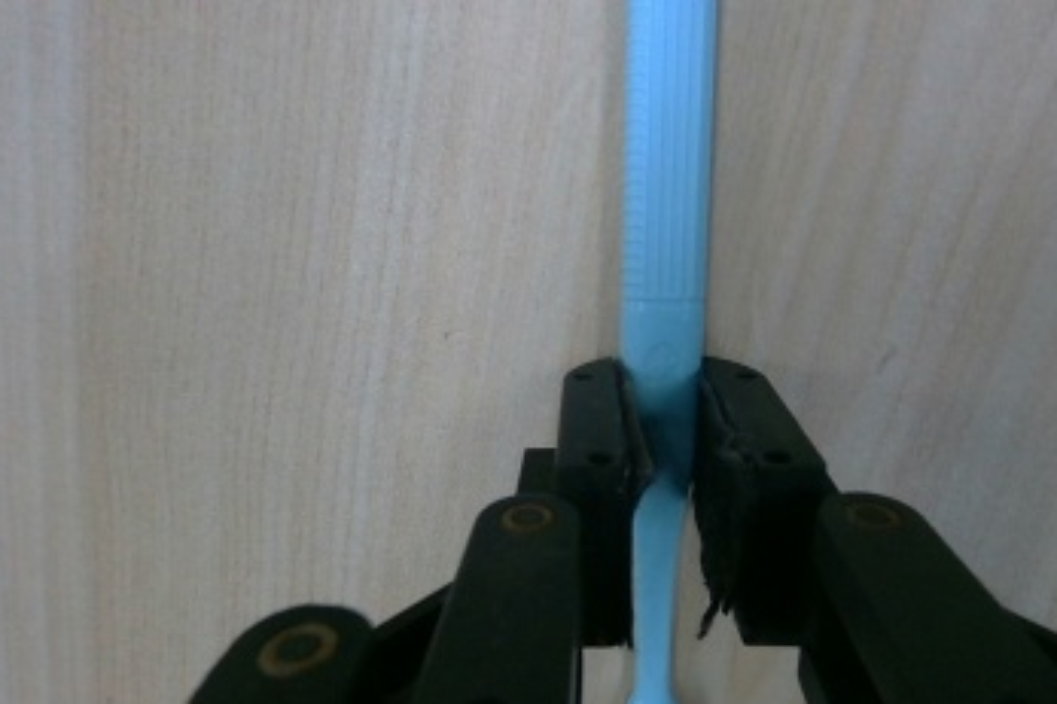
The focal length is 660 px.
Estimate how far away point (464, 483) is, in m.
0.117
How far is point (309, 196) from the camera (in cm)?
10.6
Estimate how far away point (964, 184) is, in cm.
10.2
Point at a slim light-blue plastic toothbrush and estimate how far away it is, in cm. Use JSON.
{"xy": [665, 230], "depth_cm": 8.6}
